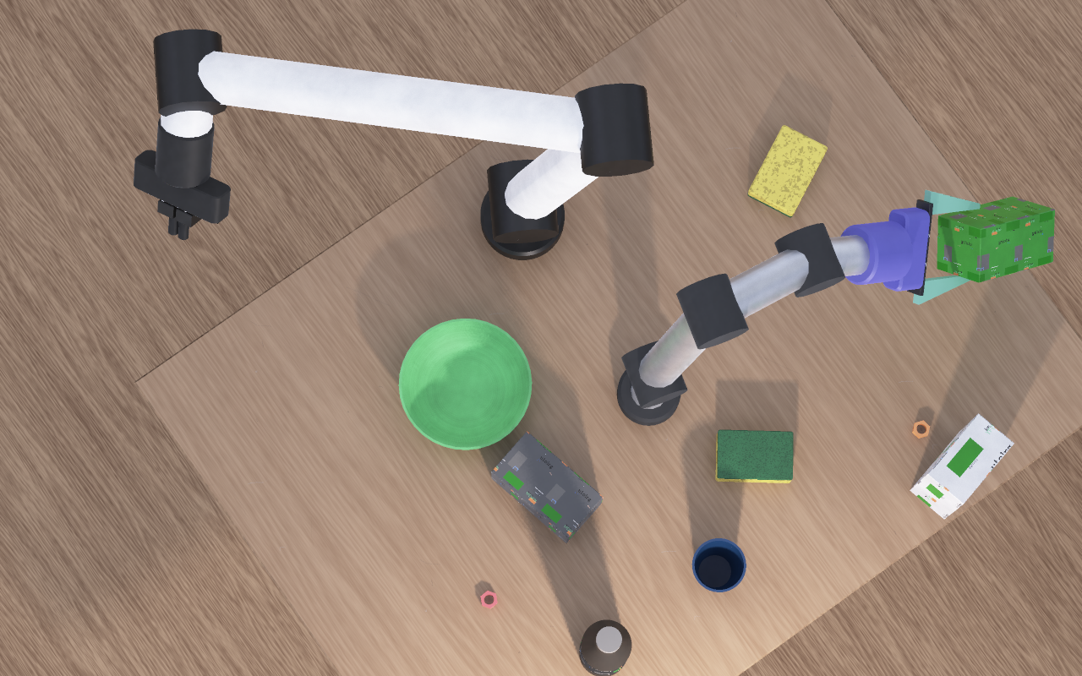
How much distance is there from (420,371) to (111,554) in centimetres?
104.5

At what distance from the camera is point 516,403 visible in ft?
12.66

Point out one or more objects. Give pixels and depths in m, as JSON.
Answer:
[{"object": "sponge", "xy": [754, 456], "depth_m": 3.839}]

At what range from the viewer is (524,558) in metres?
3.85

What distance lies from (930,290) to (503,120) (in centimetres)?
54.0

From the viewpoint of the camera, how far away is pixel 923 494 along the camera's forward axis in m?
3.83

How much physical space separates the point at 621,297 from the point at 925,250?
482 mm

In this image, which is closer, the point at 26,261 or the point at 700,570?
the point at 700,570

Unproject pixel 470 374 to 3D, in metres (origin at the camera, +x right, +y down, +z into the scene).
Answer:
(-0.088, 0.046, 3.883)

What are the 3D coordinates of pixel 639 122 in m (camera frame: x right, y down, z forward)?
(0.109, -0.239, 3.455)

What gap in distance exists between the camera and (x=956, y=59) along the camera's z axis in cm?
488.2

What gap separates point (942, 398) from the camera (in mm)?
3888

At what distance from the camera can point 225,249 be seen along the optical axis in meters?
4.82

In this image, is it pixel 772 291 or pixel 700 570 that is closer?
pixel 772 291

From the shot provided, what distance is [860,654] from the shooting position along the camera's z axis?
472.5 cm

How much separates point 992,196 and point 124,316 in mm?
1361

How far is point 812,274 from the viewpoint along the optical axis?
11.321 ft
